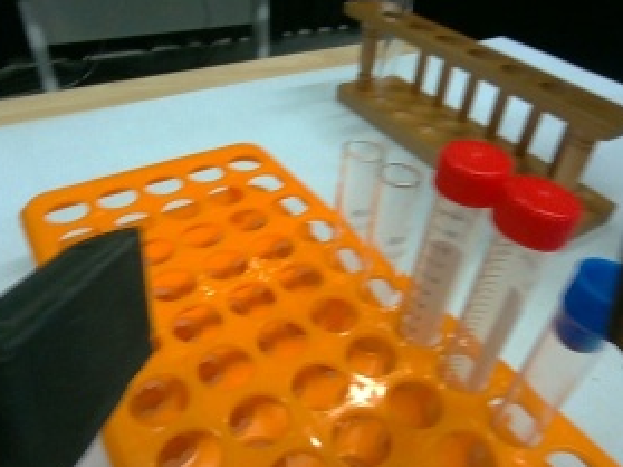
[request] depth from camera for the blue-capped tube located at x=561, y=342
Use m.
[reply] I'd estimate 0.117 m.
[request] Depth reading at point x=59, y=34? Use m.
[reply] Maybe 1.549 m.
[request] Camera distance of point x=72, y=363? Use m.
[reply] I'd estimate 0.068 m.
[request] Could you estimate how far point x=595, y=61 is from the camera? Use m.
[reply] The camera is 0.988 m from point x=595, y=61.
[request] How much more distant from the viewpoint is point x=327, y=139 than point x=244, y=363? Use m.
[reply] It's 0.219 m farther away.
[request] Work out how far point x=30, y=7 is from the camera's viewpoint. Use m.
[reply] Somewhere near 1.434 m.
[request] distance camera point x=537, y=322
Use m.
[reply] Depth: 0.249 m.
